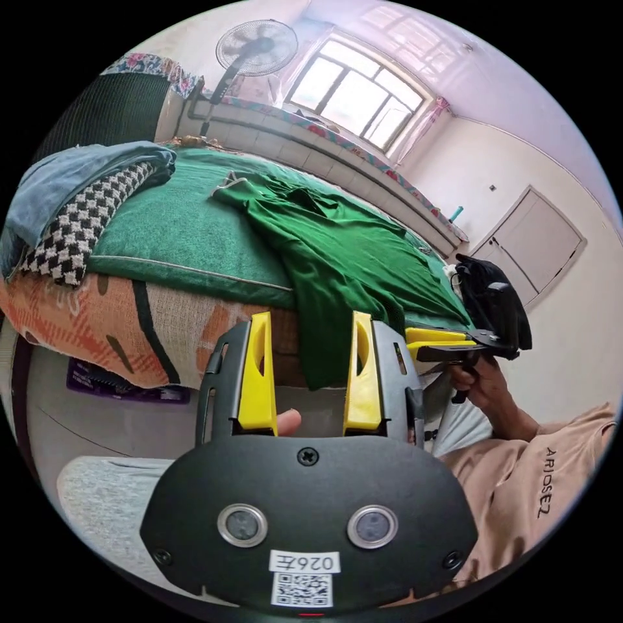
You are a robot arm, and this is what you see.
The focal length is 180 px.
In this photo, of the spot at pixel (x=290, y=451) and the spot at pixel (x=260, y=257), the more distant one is the spot at pixel (x=260, y=257).
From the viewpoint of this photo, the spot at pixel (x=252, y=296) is 20.4 cm away.
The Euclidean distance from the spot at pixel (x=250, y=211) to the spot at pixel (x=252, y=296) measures 18.2 cm.
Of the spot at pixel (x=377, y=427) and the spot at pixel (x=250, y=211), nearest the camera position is the spot at pixel (x=377, y=427).
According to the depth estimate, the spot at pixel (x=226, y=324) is 19.6 cm from the camera.
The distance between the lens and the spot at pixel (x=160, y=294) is 15.9 cm.
